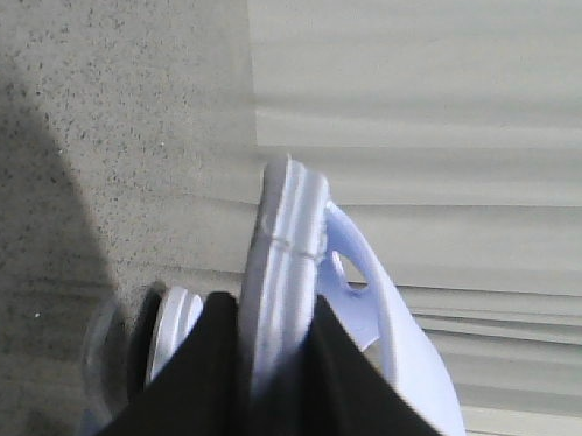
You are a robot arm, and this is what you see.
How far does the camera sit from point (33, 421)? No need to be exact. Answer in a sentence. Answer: It's 226 mm away.
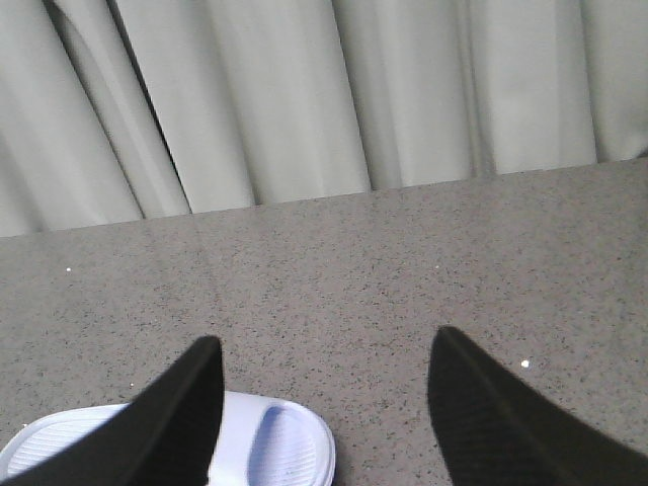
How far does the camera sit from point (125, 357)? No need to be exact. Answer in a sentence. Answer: It's 466 mm away.
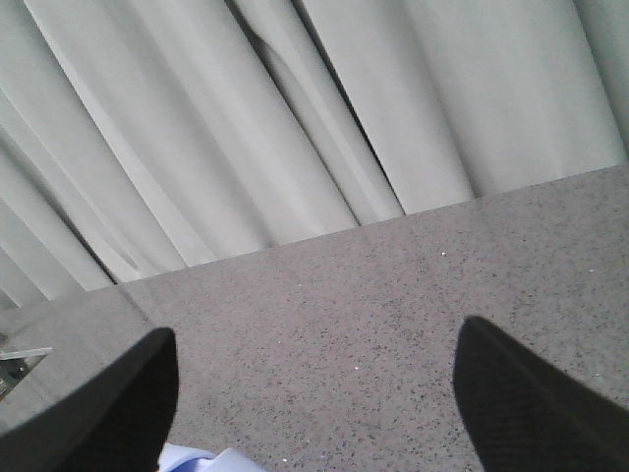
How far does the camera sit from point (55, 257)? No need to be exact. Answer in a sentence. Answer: It's 1034 mm away.
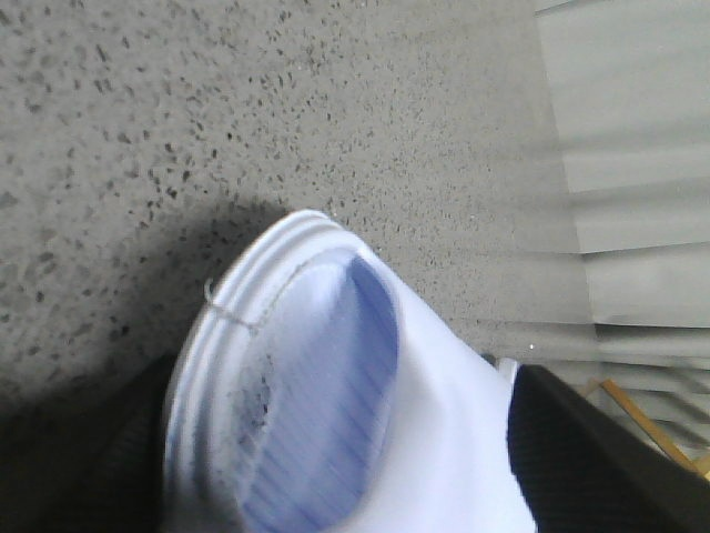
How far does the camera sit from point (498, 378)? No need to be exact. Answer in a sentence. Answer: It's 209 mm away.
